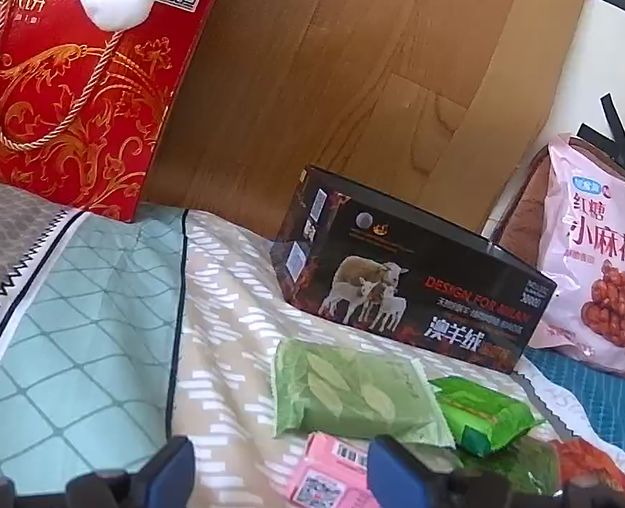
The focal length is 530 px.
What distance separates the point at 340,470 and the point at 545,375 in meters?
0.334

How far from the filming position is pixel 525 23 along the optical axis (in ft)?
1.626

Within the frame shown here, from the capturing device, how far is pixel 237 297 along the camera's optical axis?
12.72 inches

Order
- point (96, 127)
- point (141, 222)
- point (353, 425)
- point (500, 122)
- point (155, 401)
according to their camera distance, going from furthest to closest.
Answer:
1. point (500, 122)
2. point (141, 222)
3. point (96, 127)
4. point (353, 425)
5. point (155, 401)

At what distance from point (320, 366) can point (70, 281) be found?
13.6 cm

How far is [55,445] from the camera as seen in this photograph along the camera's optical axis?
0.154 metres

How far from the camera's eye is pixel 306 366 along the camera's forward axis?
9.66 inches

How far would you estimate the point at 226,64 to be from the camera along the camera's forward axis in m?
0.471

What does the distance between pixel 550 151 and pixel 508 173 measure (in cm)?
5.6

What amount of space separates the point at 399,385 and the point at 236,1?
0.377 metres

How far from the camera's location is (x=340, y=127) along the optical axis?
0.518 m

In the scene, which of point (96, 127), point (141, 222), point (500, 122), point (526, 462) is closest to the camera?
point (526, 462)

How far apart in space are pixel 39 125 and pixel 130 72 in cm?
7.9

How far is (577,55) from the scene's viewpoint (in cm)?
54.1

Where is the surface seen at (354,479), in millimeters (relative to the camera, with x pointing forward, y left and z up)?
(179, -16, -81)

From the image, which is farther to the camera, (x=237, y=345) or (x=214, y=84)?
(x=214, y=84)

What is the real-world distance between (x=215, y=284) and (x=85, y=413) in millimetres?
172

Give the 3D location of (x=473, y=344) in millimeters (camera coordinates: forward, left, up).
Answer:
(397, -126, -68)

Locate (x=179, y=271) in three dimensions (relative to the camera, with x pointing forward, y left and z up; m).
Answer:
(0.336, 0.086, -0.010)

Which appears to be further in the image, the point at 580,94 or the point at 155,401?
the point at 580,94

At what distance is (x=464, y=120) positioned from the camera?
0.527 metres

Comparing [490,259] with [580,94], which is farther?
[580,94]

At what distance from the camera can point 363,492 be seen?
17.7 cm
